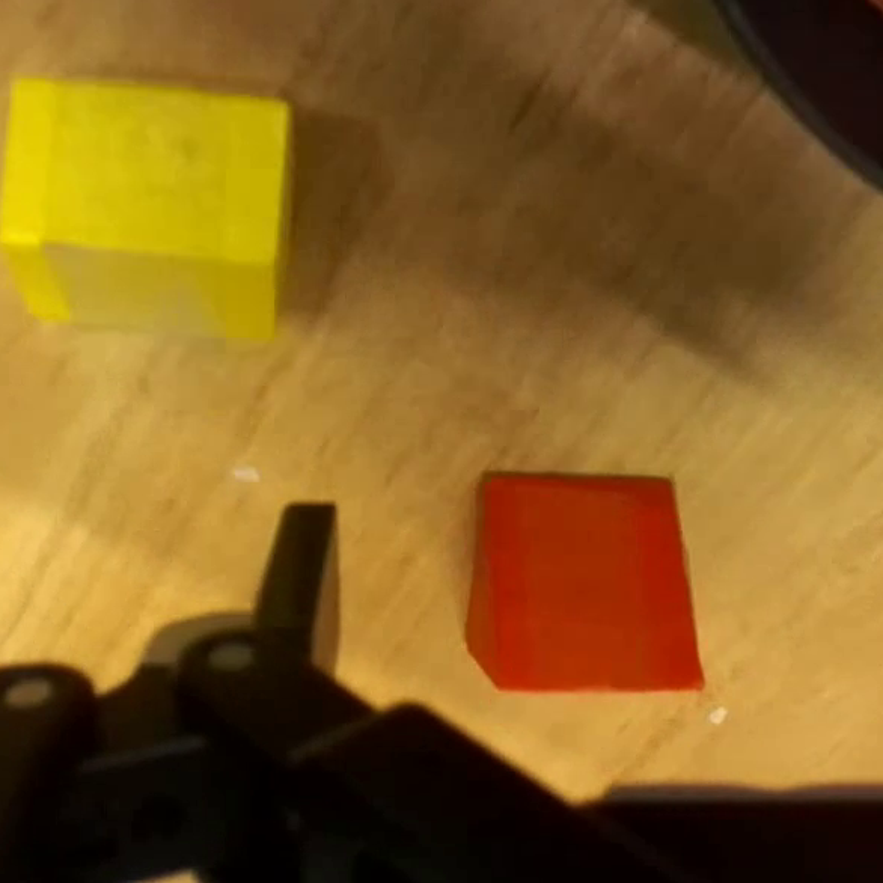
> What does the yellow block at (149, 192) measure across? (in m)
Best guess: 0.041 metres.
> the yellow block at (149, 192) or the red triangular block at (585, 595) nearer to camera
The nearer one is the yellow block.
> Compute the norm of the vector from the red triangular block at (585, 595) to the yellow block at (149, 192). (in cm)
approx 10.9 centimetres
